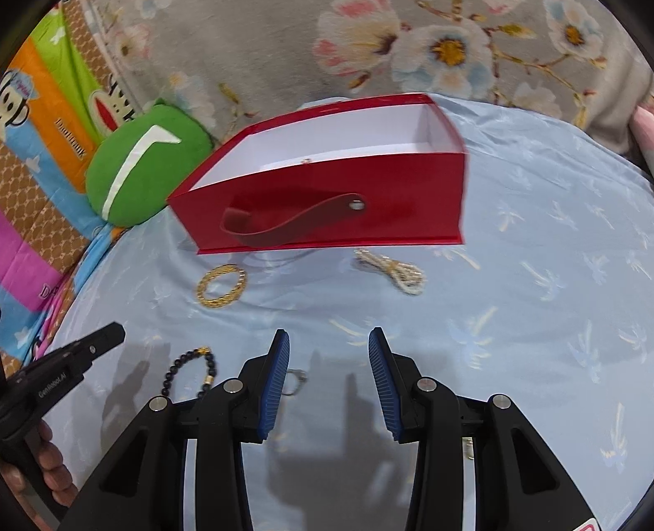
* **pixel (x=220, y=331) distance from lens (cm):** 21.8
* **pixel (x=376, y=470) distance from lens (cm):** 11.4
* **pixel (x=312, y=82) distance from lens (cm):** 44.1
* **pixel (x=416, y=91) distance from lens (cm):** 41.8
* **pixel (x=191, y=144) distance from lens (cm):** 51.9
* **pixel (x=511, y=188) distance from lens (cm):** 26.0
